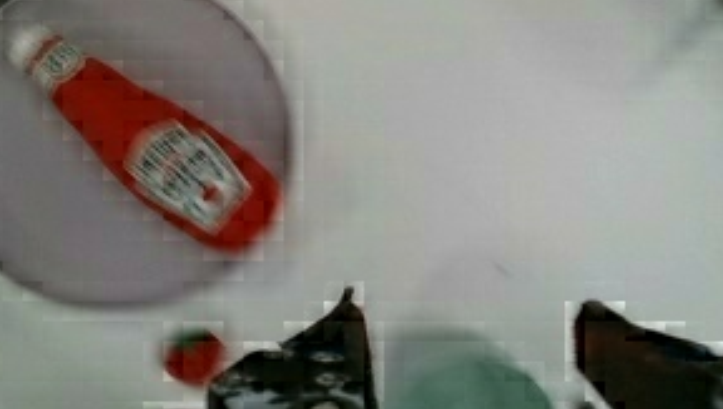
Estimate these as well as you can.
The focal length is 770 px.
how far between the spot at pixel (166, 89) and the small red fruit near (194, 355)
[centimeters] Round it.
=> 20 centimetres
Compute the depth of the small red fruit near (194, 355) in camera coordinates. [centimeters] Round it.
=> 58 centimetres
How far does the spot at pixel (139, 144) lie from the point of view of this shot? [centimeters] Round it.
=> 53 centimetres
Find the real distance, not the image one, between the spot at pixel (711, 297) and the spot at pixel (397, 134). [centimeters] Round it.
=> 27 centimetres
